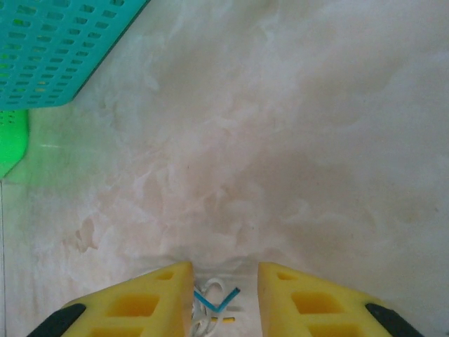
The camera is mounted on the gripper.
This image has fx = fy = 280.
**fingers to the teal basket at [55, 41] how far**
about 175 millimetres

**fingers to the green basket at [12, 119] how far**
about 375 millimetres

